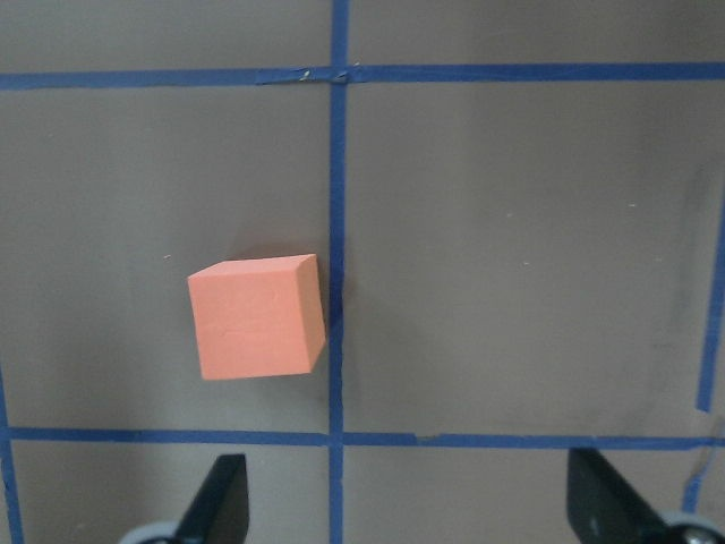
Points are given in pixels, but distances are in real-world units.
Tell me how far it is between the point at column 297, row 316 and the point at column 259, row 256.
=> I'd say 7 cm.
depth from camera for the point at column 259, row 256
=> It's 34 cm away.
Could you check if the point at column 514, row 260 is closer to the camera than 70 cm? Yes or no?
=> Yes
